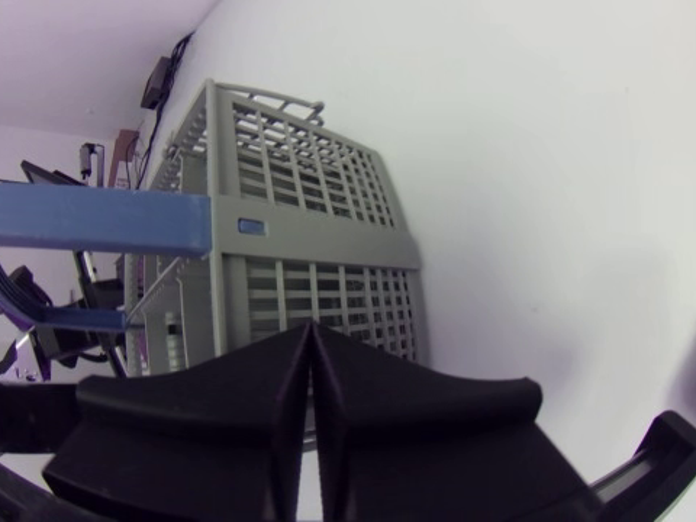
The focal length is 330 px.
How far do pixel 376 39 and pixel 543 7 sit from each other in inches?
5.18

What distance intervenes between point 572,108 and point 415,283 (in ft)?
0.399

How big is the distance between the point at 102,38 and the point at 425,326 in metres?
1.190

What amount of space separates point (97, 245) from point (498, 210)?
16.6cm

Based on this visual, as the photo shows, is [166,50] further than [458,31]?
Yes

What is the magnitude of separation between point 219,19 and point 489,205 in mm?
701

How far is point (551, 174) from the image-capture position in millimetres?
129

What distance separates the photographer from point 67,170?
1837 mm

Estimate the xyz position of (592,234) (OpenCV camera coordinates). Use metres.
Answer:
(0.107, -0.010, 0.115)

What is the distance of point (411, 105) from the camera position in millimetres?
188

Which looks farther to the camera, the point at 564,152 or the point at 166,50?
the point at 166,50

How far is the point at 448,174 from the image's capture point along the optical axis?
0.556ft

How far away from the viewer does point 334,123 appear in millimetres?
239

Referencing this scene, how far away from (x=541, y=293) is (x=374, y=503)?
0.427ft

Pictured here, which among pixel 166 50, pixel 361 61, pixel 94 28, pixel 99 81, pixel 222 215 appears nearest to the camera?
pixel 222 215

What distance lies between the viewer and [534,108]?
0.132 m

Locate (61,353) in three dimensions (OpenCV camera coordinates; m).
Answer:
(-0.256, 0.090, 0.207)

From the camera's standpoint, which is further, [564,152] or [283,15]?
[283,15]

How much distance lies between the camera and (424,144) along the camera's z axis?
0.594ft

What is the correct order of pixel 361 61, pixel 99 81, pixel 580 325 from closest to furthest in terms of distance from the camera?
pixel 580 325
pixel 361 61
pixel 99 81

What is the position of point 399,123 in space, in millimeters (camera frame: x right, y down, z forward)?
(34, -86, 194)

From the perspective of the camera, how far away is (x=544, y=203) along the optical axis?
0.432 feet

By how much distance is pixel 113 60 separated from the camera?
0.800 m
